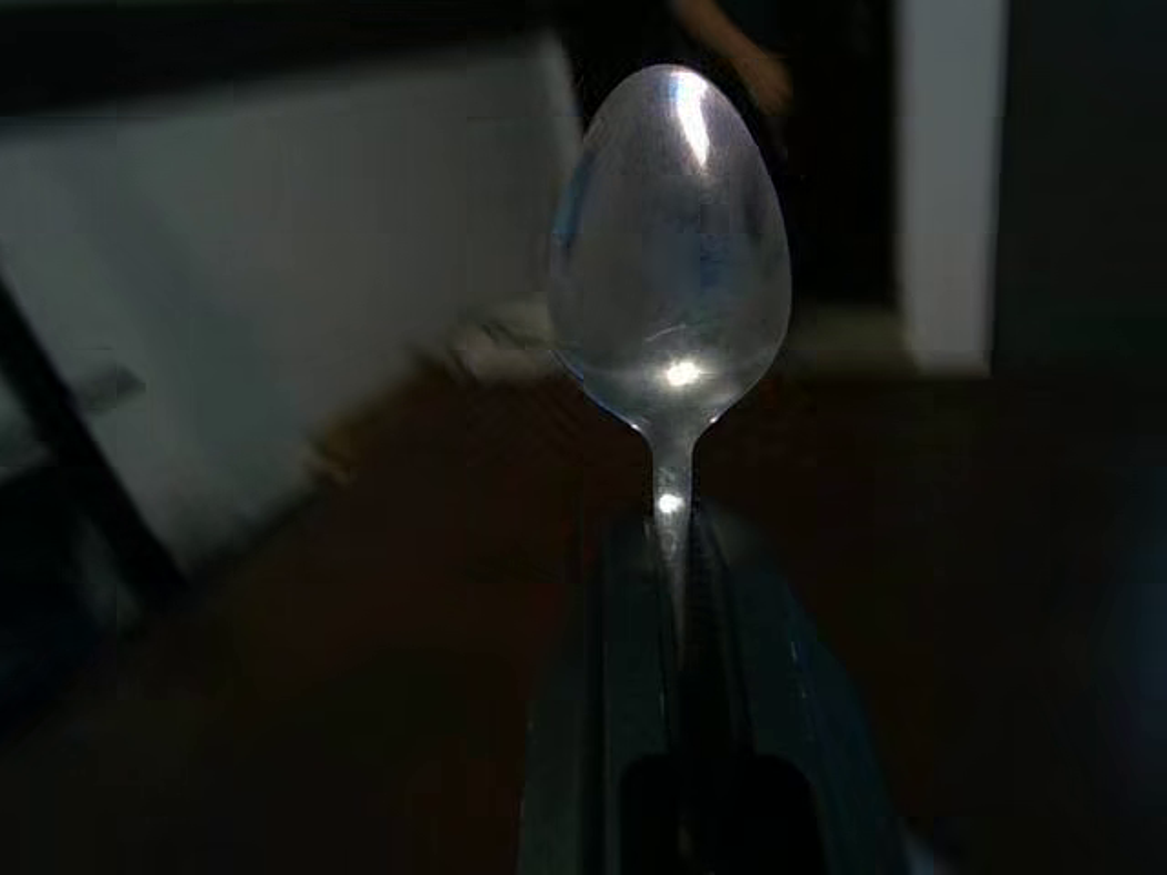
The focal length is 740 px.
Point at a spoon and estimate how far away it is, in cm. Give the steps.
Location: (670, 256)
Edge pixels: (560, 359), (774, 359)
Apparent size = 774 - 560 = 214 px
Actual size ≈ 3.6 cm
Depth = focal length * actual size / apparent size = 740 * 3.6 / 214 = 12.4 cm
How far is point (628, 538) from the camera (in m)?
0.094
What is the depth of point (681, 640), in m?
0.089
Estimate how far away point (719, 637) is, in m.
0.080
